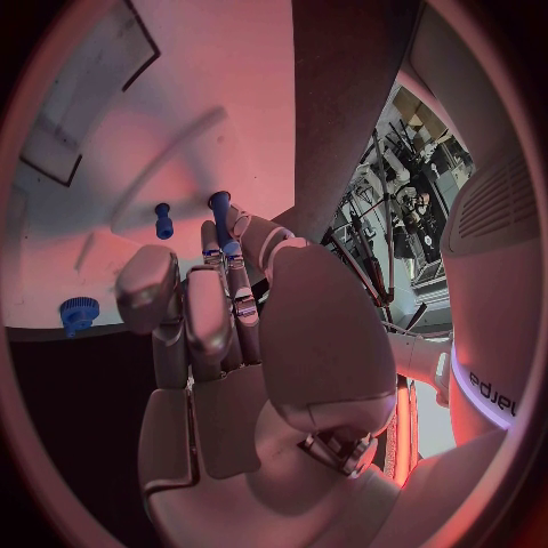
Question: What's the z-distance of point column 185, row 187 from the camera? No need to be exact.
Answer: 0.10 m.

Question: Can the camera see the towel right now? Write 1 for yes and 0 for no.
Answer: 0

